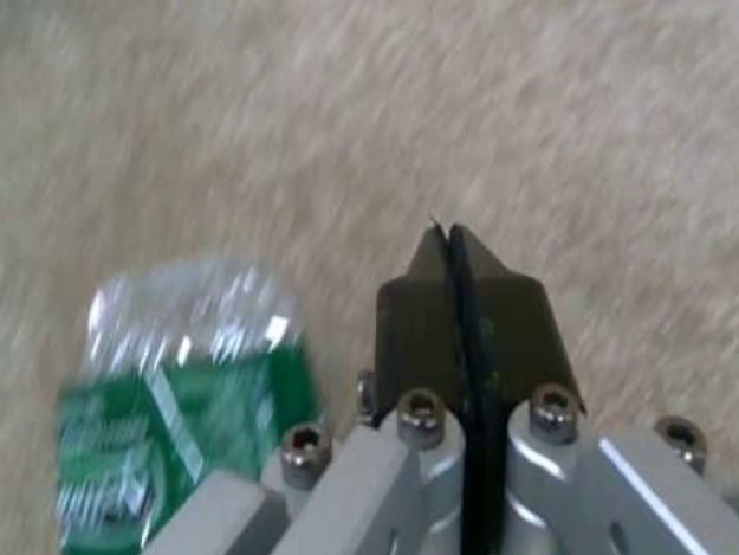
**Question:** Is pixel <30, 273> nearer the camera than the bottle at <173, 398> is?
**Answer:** nope

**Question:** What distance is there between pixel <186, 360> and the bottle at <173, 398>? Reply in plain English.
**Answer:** Roughly 0.5 inches.

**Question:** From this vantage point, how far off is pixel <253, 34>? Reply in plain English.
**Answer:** Depth: 11.1 inches.

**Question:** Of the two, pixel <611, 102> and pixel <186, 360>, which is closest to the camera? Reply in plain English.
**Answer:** pixel <186, 360>

